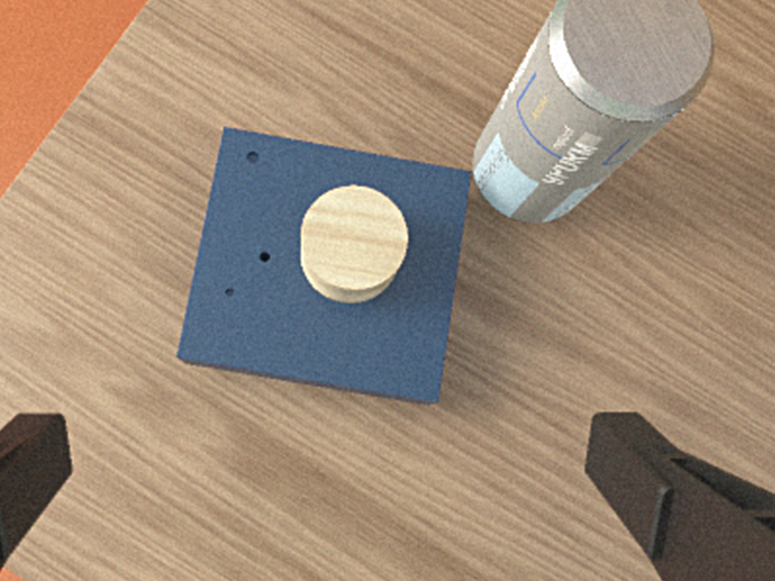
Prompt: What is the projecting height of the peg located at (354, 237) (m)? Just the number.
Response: 0.028

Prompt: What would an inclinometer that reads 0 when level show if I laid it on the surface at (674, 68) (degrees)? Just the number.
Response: 0

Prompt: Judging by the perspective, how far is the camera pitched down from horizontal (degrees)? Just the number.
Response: 74

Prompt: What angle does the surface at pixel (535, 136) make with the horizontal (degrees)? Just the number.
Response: 90

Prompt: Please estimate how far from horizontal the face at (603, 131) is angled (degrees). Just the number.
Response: 90

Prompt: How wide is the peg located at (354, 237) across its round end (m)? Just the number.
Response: 0.050

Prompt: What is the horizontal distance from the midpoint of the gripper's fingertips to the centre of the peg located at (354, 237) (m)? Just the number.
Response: 0.098

